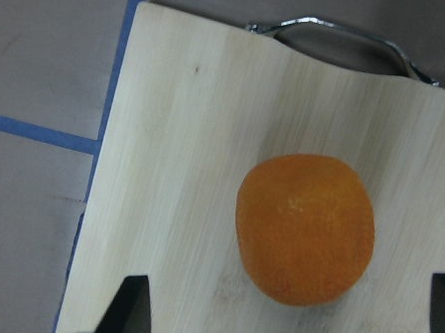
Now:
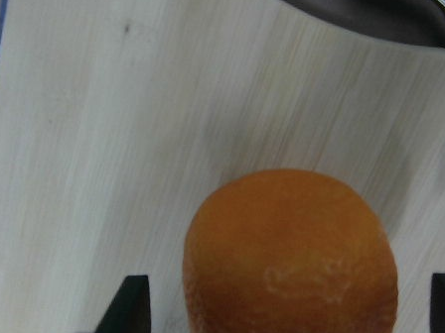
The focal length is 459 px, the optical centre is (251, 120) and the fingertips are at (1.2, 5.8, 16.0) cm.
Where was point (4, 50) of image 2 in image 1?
[118, 86]
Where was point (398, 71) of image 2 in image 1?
[369, 90]
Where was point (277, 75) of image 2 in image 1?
[291, 95]
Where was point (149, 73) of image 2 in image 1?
[210, 97]
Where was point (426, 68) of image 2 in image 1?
[387, 88]
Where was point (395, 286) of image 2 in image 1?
[371, 219]
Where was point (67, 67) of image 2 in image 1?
[158, 95]
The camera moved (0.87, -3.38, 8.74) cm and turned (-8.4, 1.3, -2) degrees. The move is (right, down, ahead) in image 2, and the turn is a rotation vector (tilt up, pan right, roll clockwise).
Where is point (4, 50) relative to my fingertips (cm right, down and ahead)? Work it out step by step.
Same point in image 1: (118, 86)
Lens distortion: small
With the camera's turn undone = (118, 86) rotated by (8.4, -1.3, 2) degrees = (106, 12)
Disparity in x = 106 - 4 = 102 px
Pixels from centre = 106 - 251 = -145 px
Depth = (focal length × move right - pixels from centre × move ahead) / disparity = (459 × 0.87 - (-145) × 8.74) / 102 = (399.33 - (-1267.3)) / 102 = 1666.63 / 102 = 16.3 cm
Right of the camera = (x - centre x) × depth / focal length = (4 - 251) × 16.3 / 459 = -8.8 cm
Down from the camera = (y - centre y) × depth / focal length = (50 - 120) × 16.3 / 459 = -2.5 cm
From the fingertips = (right, down, depth) - fingertips = (-8.8, -2.5, 16.3) - (1.2, 5.8, 16.0) = (-10.0, -8.3, 0.3) cm
Would closing now pinch that exact spot? no
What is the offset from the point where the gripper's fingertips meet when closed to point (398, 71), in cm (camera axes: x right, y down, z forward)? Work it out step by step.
Same point in image 1: (369, 90)
Lens distortion: small
With the camera's turn undone = (369, 90) rotated by (8.4, -1.3, 2) degrees = (362, 26)
Disparity in y = 26 - 71 = -45 px
Pixels from centre = 26 - 120 = -94 px
Depth = (focal length × move down - pixels from centre × move ahead) / disparity = (459 × (-3.38) - (-94) × 8.74) / (-45) = (-1551.42 - (-821.56)) / (-45) = -729.86 / (-45) = 16.2 cm
Right of the camera = (x - centre x) × depth / focal length = (398 - 251) × 16.2 / 459 = 5.2 cm
Down from the camera = (y - centre y) × depth / focal length = (71 - 120) × 16.2 / 459 = -1.7 cm
From the fingertips = (right, down, depth) - fingertips = (5.2, -1.7, 16.2) - (1.2, 5.8, 16.0) = (4.0, -7.5, 0.2) cm
Would closing now pinch that exact spot? no
